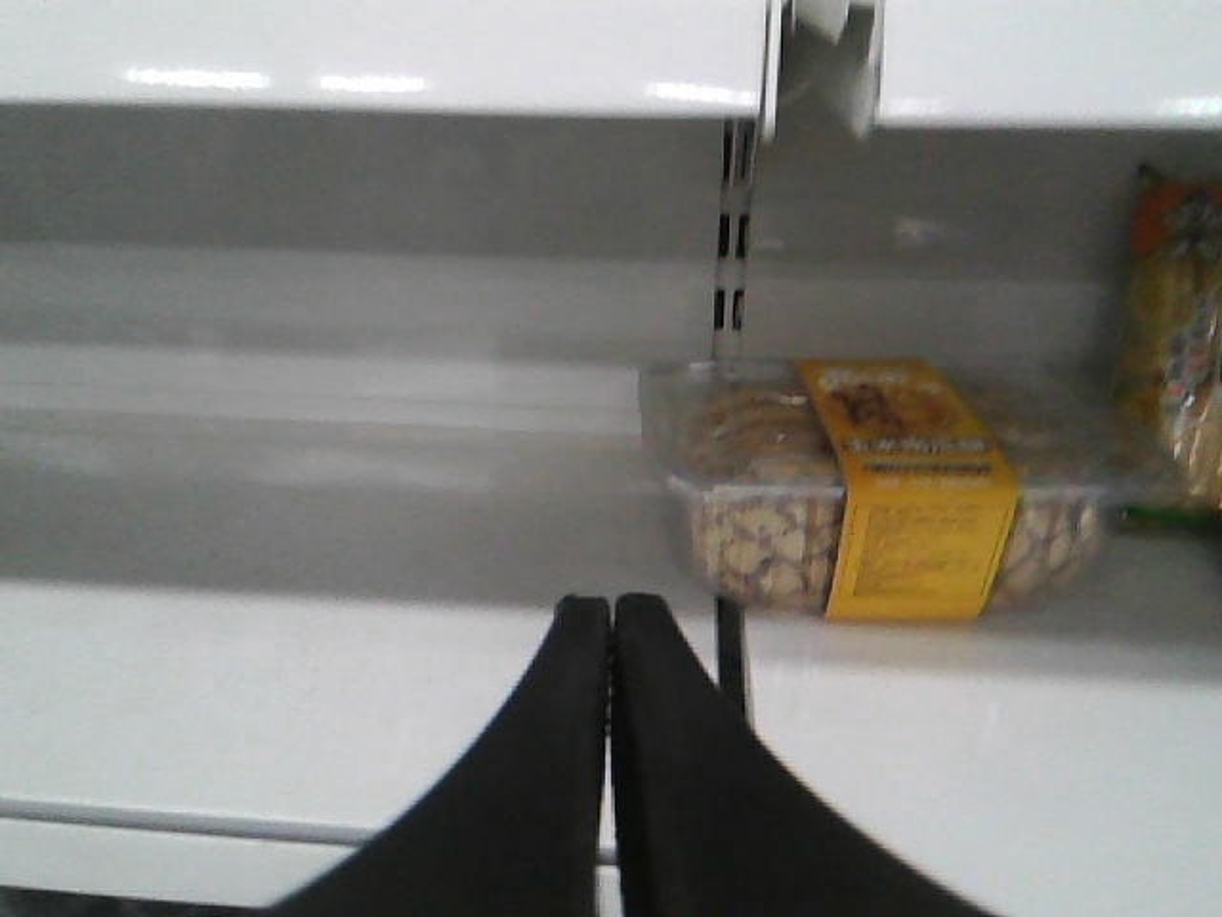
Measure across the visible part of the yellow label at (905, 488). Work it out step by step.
Real size ≈ 7.3 cm
Opposite edges: (846, 494), (1015, 478)
Size in pixels = √((1015 − 846)² + (494 − 478)²) = 170 px
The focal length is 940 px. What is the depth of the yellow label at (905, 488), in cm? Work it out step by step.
Depth = focal length × real size / size in pixels = 940 × 7.3 / 170 = 40.4 cm
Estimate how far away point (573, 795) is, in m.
0.074
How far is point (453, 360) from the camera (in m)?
0.651
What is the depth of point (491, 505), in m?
0.579
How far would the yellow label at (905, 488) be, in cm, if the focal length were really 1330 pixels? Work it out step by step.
Depth = focal length × real size / size in pixels = 1330 × 7.3 / 170 = 57.1 cm
